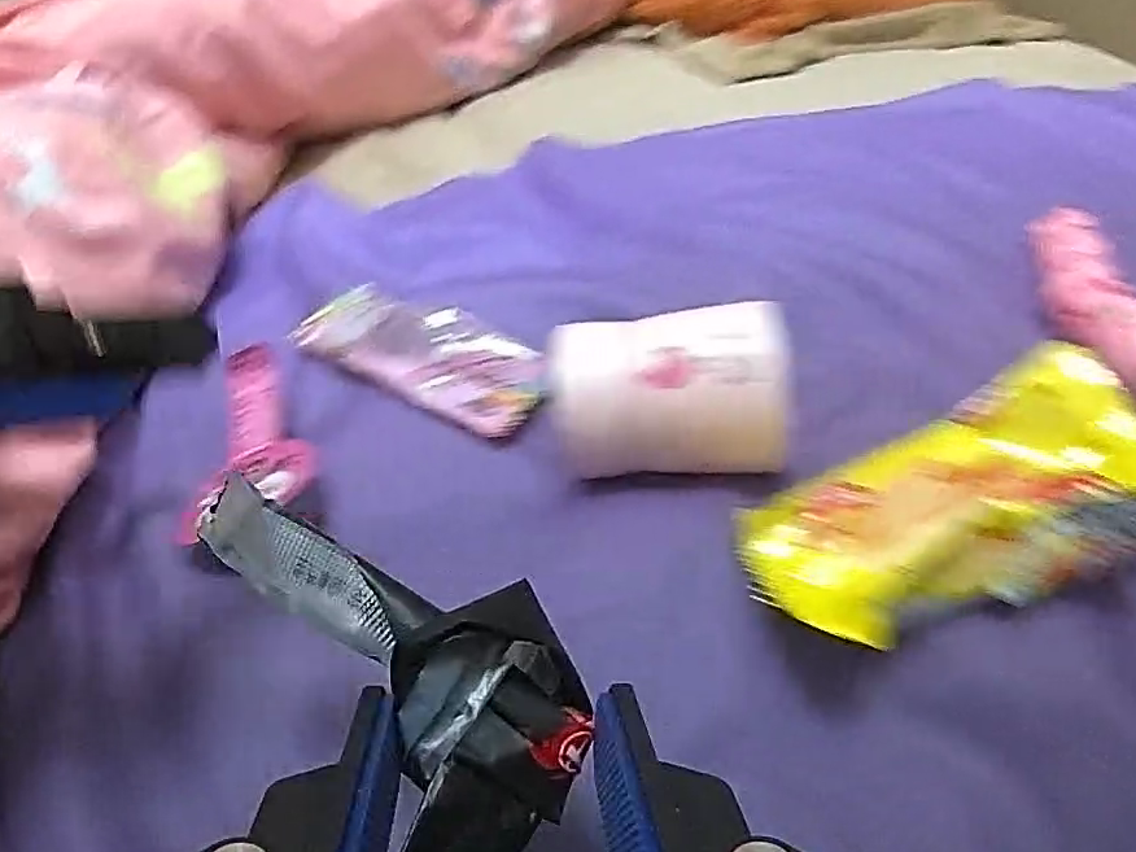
Prompt: Someone sharing the camera's viewpoint is told to glance toward the pink toy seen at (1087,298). With 12 o'clock straight ahead, should they glance nearer 9 o'clock or 3 o'clock?
Response: 3 o'clock

Prompt: If a printed copy of the photo were rotated by 180 degrees once, where would the pink toy be, right or left?
Response: left

